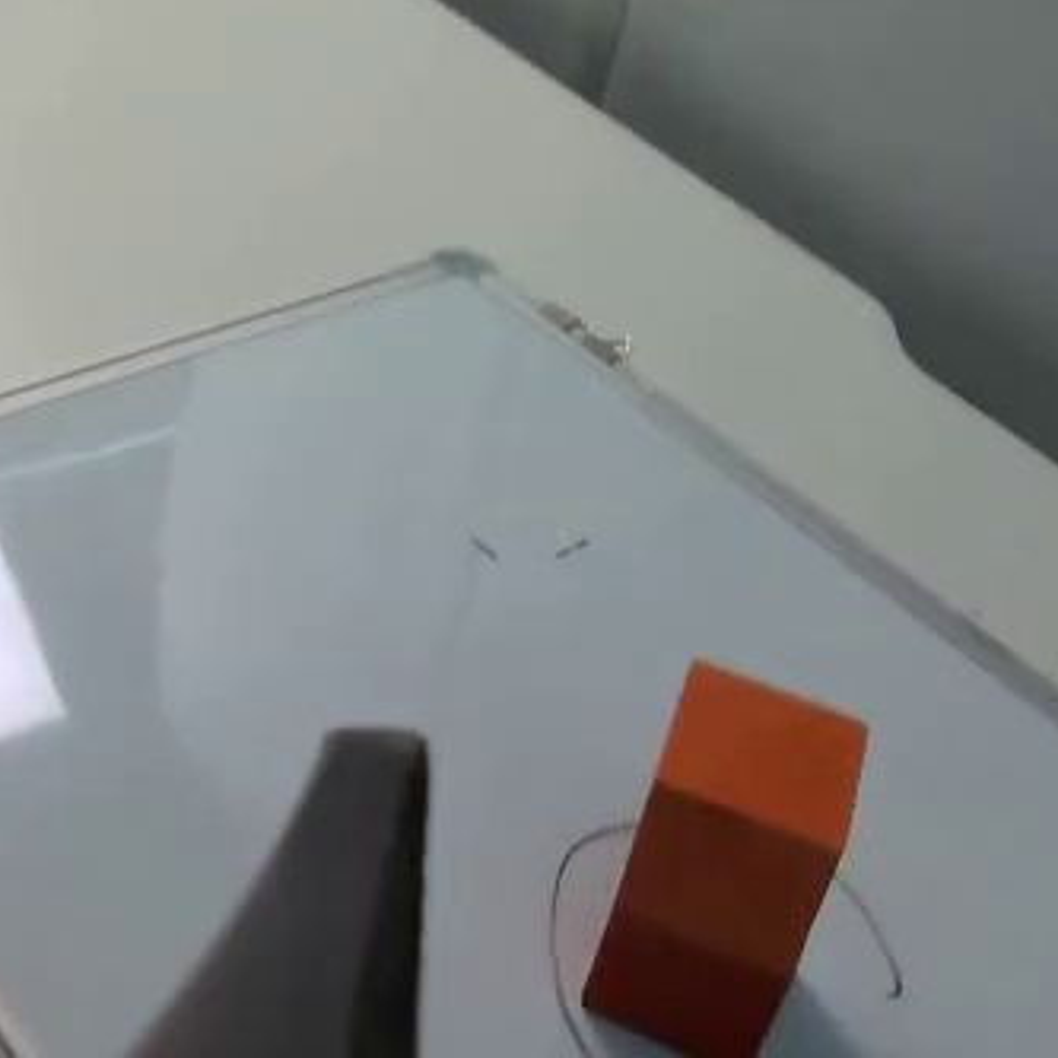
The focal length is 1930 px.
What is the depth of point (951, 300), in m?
0.950
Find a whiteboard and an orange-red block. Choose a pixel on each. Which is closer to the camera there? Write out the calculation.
Whiteboard: at (52, 630), depth: about 62.8 cm
Orange-red block: at (741, 827), depth: about 48.2 cm
Comparison: 48.2 < 62.8
Answer: orange-red block
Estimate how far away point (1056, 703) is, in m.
0.698
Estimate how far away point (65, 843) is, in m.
0.558
